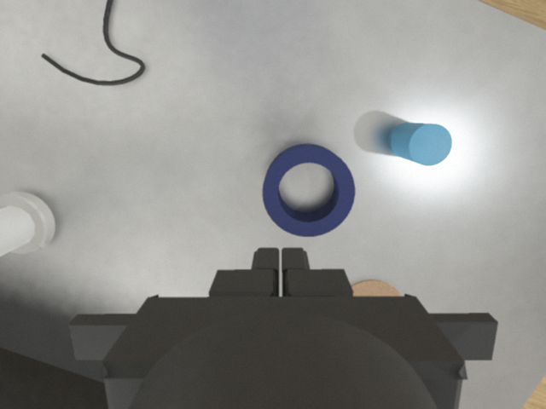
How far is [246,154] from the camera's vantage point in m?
0.473

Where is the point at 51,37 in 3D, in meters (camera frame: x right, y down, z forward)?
(-0.284, -0.214, 0.446)

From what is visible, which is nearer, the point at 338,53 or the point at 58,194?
the point at 338,53

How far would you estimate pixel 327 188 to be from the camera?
0.481 m

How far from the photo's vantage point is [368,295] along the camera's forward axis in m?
0.514

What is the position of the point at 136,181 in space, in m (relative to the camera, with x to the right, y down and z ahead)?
(-0.192, -0.032, 0.488)

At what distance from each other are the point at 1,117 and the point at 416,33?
556 mm

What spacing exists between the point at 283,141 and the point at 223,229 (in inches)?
5.95

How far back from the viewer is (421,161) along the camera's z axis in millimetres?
388

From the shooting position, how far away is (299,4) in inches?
16.78

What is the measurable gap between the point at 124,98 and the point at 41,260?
0.914 feet

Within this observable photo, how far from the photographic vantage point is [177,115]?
18.26 inches

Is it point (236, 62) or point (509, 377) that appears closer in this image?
point (236, 62)

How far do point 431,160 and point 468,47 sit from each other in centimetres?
16.6

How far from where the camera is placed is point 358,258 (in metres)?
0.505

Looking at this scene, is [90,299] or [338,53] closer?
[338,53]

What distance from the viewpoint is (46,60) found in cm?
45.3
